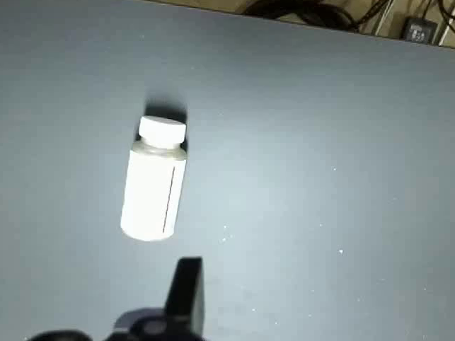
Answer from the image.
Prompt: Which horizontal direction should the capped bottle be moved so that it is in the centre of the image, not off to one side?
Response: Right

Prompt: Based on the image, is the capped bottle less than 10 centimetres across? Yes or no?
Response: Yes

